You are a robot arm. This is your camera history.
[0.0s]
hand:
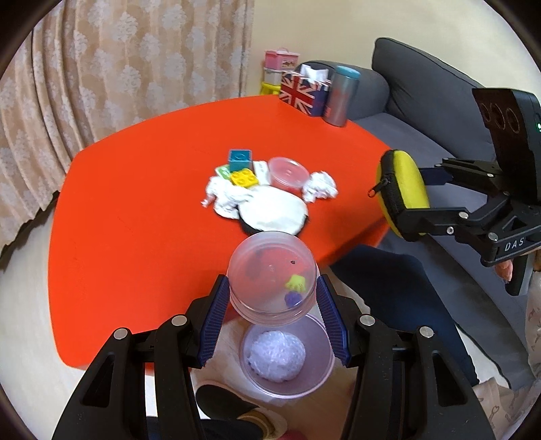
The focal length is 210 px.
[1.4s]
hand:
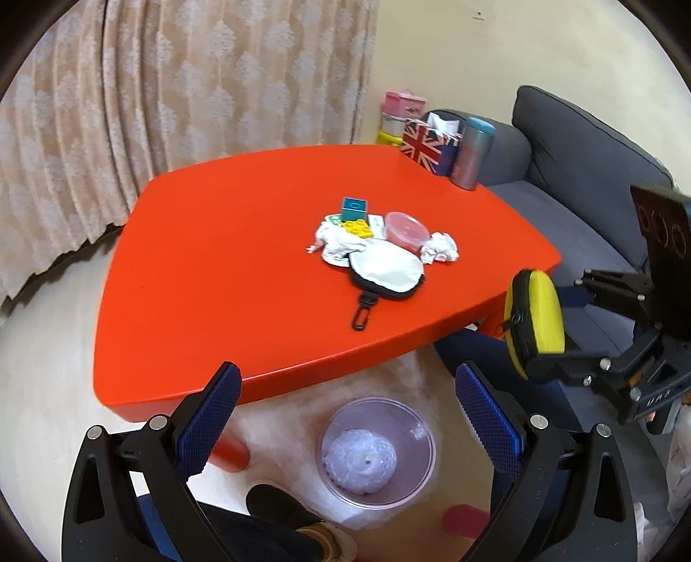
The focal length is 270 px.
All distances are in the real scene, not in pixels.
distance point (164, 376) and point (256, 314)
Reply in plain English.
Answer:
Estimated: 10.5 centimetres.
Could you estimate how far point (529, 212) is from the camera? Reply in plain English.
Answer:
Its depth is about 58.7 centimetres.
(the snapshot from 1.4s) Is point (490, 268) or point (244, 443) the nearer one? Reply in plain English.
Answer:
Point (490, 268), it seems.
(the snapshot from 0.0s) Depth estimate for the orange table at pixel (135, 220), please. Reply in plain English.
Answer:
I'd say 23.2 centimetres.
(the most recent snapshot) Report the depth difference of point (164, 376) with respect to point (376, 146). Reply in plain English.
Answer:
Close to -44.3 centimetres.
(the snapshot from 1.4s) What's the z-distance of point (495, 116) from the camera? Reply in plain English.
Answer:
Its depth is about 105.2 centimetres.
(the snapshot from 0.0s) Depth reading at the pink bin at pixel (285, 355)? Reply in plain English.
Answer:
It's about 51.5 centimetres away.
